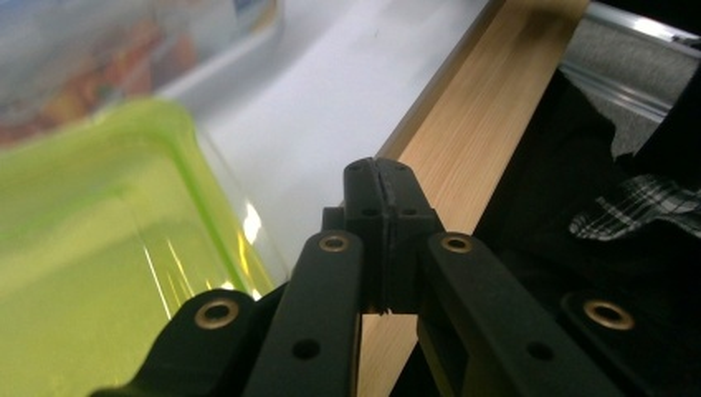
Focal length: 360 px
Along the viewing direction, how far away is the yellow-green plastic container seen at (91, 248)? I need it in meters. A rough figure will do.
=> 0.14 meters
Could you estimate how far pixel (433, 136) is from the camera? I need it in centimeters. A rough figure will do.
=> 21 centimeters
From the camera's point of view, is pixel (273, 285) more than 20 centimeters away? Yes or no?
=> No
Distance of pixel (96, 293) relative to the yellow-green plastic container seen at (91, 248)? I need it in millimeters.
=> 20 millimeters
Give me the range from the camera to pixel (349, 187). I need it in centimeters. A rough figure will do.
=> 10 centimeters
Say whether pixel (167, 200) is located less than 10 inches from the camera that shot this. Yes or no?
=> Yes
